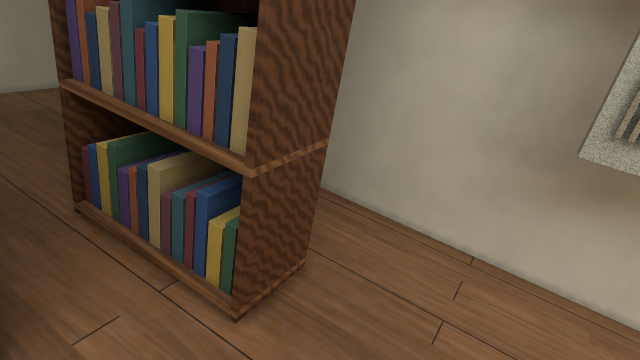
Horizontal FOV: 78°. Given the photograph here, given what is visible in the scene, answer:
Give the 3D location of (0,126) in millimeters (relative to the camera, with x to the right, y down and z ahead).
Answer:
(-1622, -272, 1994)

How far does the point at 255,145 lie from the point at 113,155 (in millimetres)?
647

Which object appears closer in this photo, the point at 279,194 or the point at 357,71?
the point at 279,194

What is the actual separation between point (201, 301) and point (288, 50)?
2.599 feet

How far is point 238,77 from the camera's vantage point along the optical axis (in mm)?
898

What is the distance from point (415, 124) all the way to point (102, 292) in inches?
50.38

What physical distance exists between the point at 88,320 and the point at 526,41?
161.4 cm

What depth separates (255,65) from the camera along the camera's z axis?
82.5cm

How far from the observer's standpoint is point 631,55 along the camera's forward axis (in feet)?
3.100

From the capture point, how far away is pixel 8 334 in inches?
39.20

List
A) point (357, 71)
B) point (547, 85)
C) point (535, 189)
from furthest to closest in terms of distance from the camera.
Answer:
point (357, 71) > point (535, 189) > point (547, 85)

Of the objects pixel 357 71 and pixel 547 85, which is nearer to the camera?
pixel 547 85

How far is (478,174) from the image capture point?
5.140 ft

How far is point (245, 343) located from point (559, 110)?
1.273m

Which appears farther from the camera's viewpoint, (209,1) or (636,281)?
(636,281)

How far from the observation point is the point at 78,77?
4.101 ft

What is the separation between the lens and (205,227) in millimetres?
1133

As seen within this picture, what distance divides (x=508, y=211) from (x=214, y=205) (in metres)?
1.128

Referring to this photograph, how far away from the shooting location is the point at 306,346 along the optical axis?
3.673 ft

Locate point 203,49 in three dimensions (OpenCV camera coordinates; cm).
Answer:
(-28.0, -31.4, 94.5)

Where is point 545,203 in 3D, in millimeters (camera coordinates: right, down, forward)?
(842, 88, 1468)

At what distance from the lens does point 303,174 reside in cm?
115.4

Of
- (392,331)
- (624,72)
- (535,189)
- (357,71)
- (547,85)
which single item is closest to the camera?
(624,72)
